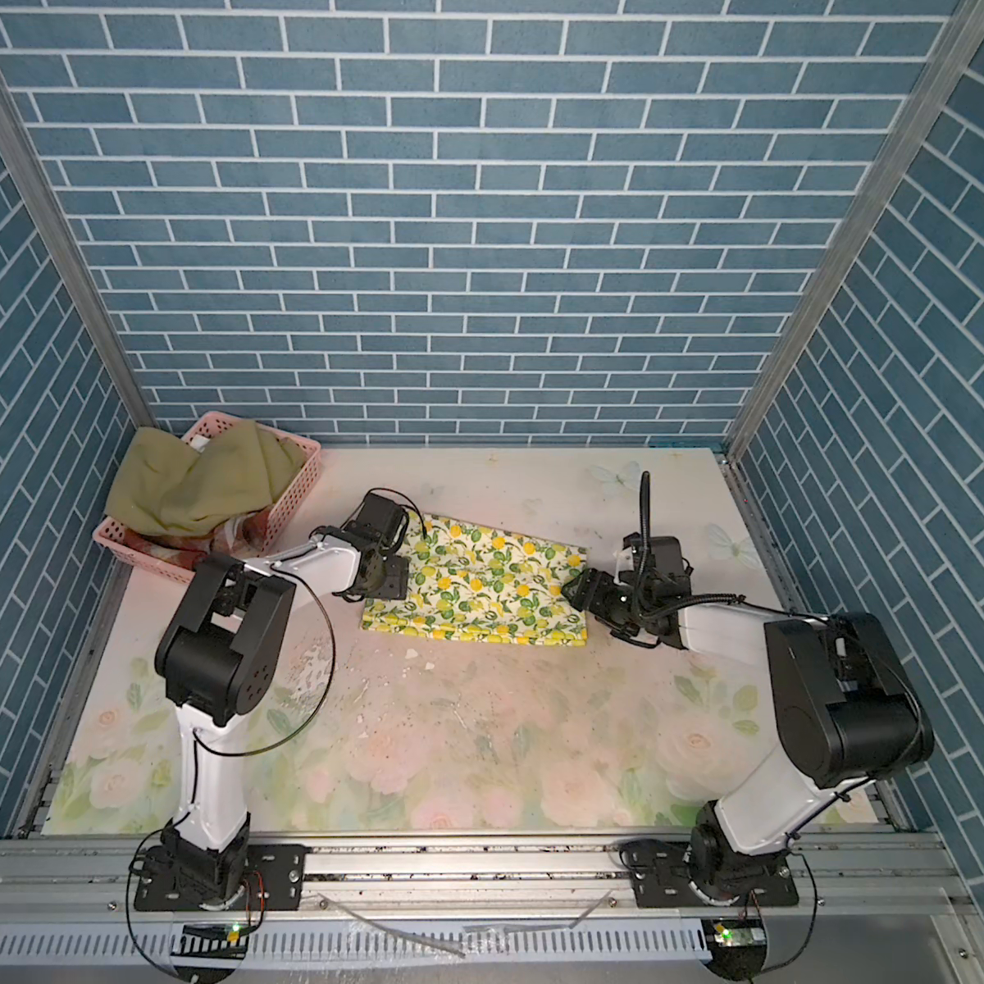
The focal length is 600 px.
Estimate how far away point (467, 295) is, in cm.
101.5
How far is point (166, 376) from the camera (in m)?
1.140
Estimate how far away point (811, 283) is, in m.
0.999
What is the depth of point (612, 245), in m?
0.951
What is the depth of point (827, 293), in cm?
99.5
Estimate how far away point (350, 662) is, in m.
0.939
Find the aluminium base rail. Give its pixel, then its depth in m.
(484, 913), 0.733 m
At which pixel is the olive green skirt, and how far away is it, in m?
(160, 483), 1.088 m
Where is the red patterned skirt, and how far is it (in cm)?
(241, 535), 94.6 cm
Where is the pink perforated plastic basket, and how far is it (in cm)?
(107, 534), 102.2 cm
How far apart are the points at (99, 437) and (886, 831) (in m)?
1.352
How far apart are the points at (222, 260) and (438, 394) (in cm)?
44.8
